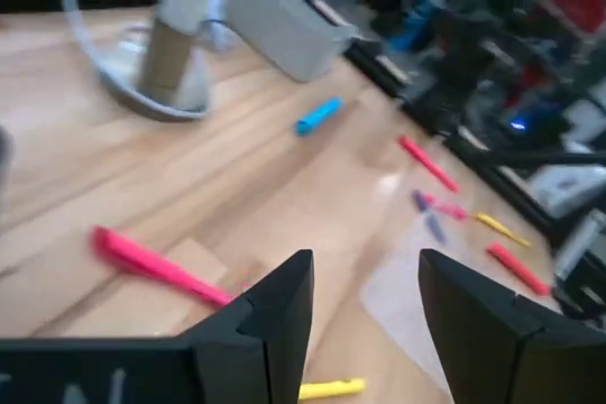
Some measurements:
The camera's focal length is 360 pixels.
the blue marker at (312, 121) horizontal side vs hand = left
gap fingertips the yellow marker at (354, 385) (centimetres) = 20.3
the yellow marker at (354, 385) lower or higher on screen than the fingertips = lower
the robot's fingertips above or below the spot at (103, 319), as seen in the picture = above
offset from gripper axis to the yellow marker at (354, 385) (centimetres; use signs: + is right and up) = [0.3, -16.7]
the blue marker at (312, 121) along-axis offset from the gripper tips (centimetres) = 37.2
